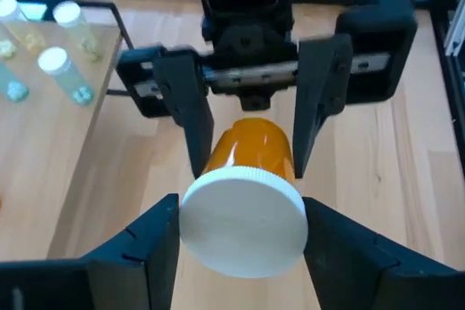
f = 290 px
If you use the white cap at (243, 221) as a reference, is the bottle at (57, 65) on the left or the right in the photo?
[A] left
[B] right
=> [A] left
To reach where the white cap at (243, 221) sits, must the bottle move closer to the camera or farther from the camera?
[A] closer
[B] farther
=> [A] closer
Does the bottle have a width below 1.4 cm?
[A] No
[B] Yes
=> [A] No
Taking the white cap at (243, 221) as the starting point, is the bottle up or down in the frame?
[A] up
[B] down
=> [A] up
